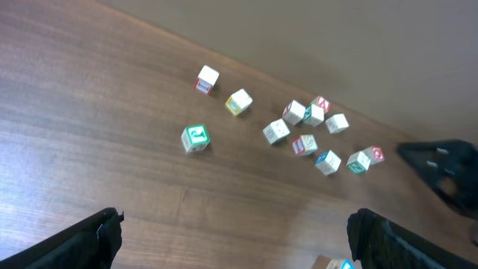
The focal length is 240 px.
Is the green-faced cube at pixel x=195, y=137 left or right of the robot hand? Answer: Left.
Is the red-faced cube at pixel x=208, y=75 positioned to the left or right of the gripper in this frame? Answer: Left.
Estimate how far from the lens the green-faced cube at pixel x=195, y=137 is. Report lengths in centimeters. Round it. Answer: About 35 centimetres.
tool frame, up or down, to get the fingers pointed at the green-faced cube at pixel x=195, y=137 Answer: Down.
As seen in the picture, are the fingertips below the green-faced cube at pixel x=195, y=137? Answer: Yes.
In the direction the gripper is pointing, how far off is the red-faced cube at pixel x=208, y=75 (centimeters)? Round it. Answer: About 34 centimetres.
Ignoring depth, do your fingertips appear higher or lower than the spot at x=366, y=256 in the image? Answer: Higher.
